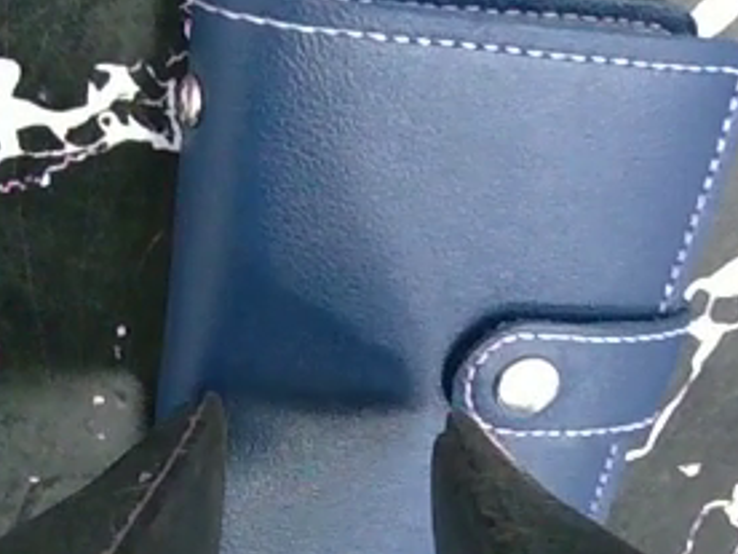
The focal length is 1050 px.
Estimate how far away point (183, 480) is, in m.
0.117
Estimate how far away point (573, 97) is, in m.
0.136
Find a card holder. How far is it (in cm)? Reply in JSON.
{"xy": [447, 183], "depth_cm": 13.7}
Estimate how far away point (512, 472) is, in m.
0.116
